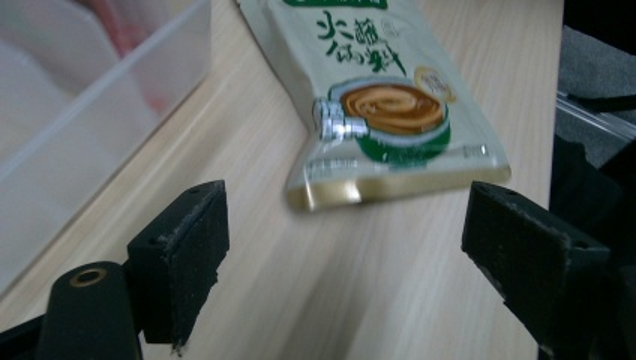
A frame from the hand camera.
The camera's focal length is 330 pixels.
Give me the range from the camera to the flat green-and-cream sauce pouch at pixel (390,96). Answer in cm. Don't guess: give "n/a" if it isn't shown.
The flat green-and-cream sauce pouch at pixel (390,96) sits about 17.0 cm away.
Find the table. Give the pixel, then the depth in cm. Don't guess: give "n/a" if it isn't shown.
(315,285), 13.6 cm
